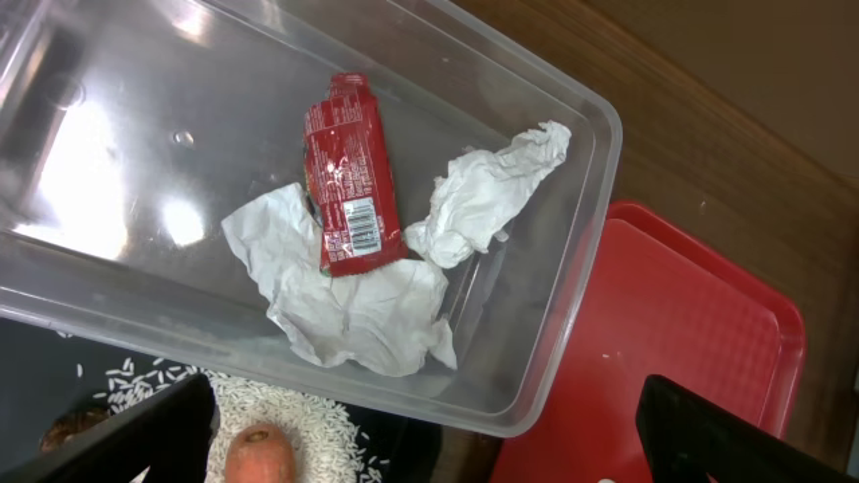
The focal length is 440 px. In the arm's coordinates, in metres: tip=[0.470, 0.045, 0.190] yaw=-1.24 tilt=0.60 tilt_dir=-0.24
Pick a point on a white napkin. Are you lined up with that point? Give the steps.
White napkin: pixel (359, 317)
Where the gripper would land if it went straight down: (330, 311)
Offset right in the image ≈ 0.019 m
Offset up in the image ≈ -0.004 m
Image right, in the arm's axes = (cos(yaw), sin(yaw)) = (cos(-1.24), sin(-1.24)) = (0.325, -0.946)
Image up, in the arm's axes = (-sin(yaw), cos(yaw)) = (0.946, 0.325)
Move = offset right * image right + offset up * image up = 0.019 * (0.325, -0.946) + (-0.004) * (0.946, 0.325) = (0.002, -0.019) m
Target = tip + move = (0.470, 0.045) + (0.002, -0.019) = (0.472, 0.026) m
Distance to move = sqrt(0.002^2 + (-0.019)^2) = 0.019 m
Lined up (within 0.02 m)? 0.019 < 0.02, so yes
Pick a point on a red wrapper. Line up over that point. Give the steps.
Red wrapper: pixel (346, 168)
Where the gripper would land if it went straight down: (330, 311)
Offset right in the image ≈ 0.008 m
Offset up in the image ≈ 0.082 m
Image right, in the arm's axes = (cos(yaw), sin(yaw)) = (cos(-1.24), sin(-1.24)) = (0.325, -0.946)
Image up, in the arm's axes = (-sin(yaw), cos(yaw)) = (0.946, 0.325)
Move = offset right * image right + offset up * image up = 0.008 * (0.325, -0.946) + 0.082 * (0.946, 0.325) = (0.080, 0.019) m
Target = tip + move = (0.470, 0.045) + (0.080, 0.019) = (0.550, 0.064) m
Distance to move = sqrt(0.080^2 + 0.019^2) = 0.082 m
Lined up before moving (within 0.02 m)? 0.082 >= 0.02, so no
